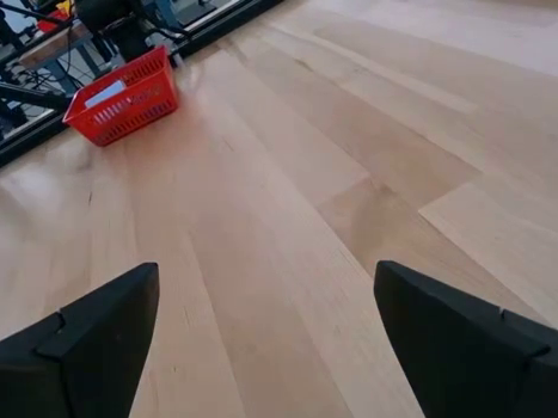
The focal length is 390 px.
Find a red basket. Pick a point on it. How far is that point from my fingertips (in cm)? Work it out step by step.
Where the fingertips would meet: pixel (272, 279), depth ≈ 10.9 cm
Red basket: pixel (105, 121), depth ≈ 50.4 cm
Forward = object depth − fingertip depth = 50.4 − 10.9 = 39.5 cm
Right of the fingertips ≈ -17.8 cm
Down from the fingertips ≈ -13.9 cm
Distance = √(forward² + right² + down²) = √(39.5² + (-17.8)² + (-13.9)²) = 45.5 cm
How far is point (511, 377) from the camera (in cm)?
6.1
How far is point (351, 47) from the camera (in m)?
0.43
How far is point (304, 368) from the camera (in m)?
0.20
